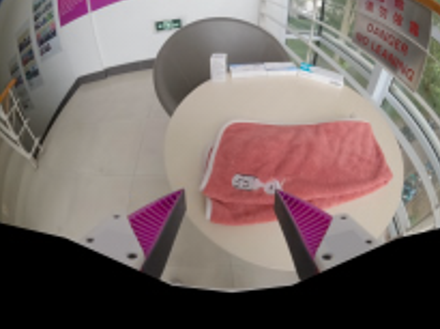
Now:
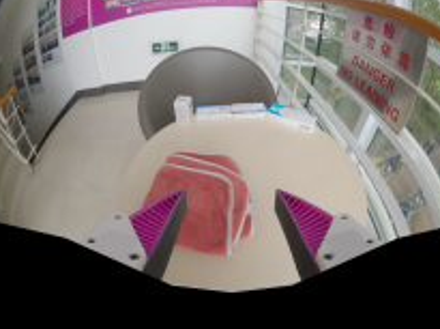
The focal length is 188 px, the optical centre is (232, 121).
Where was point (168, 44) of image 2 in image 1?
[171, 21]
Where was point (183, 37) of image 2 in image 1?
[187, 13]
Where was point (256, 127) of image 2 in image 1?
[292, 83]
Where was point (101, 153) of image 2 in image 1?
[110, 135]
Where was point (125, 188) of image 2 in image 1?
[169, 147]
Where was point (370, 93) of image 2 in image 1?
[385, 56]
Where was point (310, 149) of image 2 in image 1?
[343, 101]
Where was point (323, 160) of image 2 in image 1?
[356, 110]
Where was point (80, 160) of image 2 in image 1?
[87, 145]
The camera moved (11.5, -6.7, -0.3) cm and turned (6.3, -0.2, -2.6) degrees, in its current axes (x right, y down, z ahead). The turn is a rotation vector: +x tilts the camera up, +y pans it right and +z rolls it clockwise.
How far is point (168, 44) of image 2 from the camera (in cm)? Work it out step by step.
Same point in image 1: (171, 21)
Lens distortion: too large to triangulate
Estimated depth ≈ 212.9 cm
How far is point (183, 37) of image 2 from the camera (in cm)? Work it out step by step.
Same point in image 1: (187, 13)
Lens distortion: too large to triangulate
Estimated depth ≈ 210.6 cm
